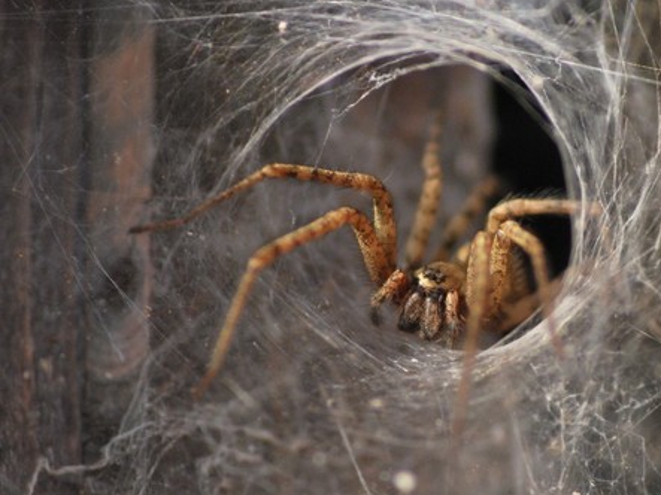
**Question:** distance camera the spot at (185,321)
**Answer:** About 115 mm.

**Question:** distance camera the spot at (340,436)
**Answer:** About 121 mm.

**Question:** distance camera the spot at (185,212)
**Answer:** About 117 mm.

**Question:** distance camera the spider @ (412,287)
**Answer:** About 131 mm.

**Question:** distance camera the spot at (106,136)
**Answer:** About 112 mm.

